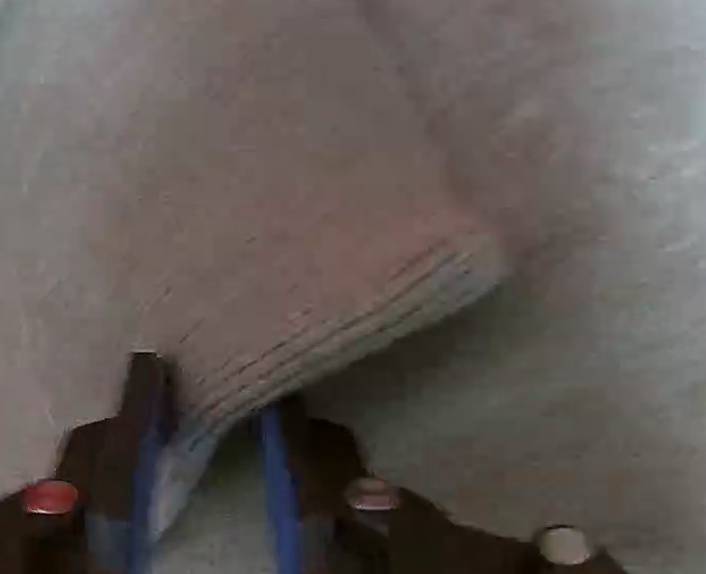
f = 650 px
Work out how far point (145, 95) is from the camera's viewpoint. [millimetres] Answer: approximately 155 mm
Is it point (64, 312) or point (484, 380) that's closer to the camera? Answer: point (484, 380)
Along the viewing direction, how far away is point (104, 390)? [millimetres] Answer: approximately 152 mm
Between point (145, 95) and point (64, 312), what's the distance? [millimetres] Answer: approximately 63 mm
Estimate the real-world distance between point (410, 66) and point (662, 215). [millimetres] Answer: approximately 60 mm
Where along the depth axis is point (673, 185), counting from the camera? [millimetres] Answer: approximately 112 mm
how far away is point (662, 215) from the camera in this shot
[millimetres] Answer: approximately 110 mm
